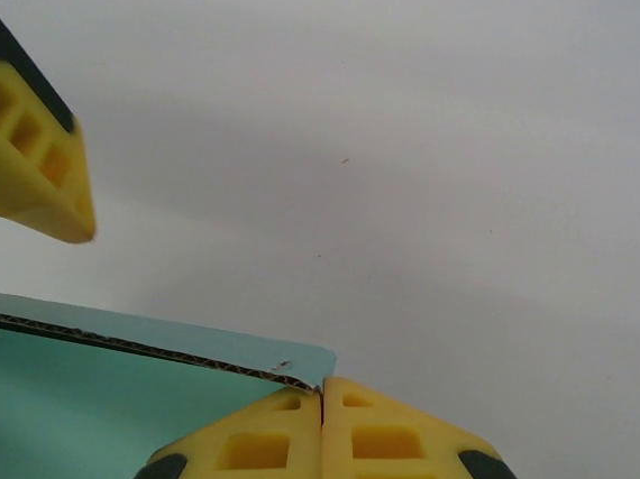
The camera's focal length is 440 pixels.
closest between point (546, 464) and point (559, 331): Point (546, 464)
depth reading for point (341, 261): 24.7 centimetres
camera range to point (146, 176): 29.2 centimetres
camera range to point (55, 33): 39.1 centimetres
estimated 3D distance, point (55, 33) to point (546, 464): 48.7 centimetres
